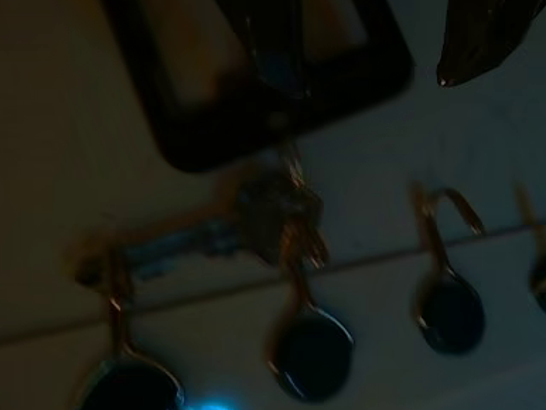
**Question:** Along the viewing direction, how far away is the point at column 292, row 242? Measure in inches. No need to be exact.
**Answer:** 5 in

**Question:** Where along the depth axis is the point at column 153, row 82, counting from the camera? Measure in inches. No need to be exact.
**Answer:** 5 in

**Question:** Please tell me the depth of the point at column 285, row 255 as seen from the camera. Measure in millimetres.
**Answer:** 138 mm

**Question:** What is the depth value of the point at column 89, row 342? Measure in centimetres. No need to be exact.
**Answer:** 12 cm

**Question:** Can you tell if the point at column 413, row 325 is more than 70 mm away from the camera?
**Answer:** yep

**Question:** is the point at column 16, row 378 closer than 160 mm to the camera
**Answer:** yep

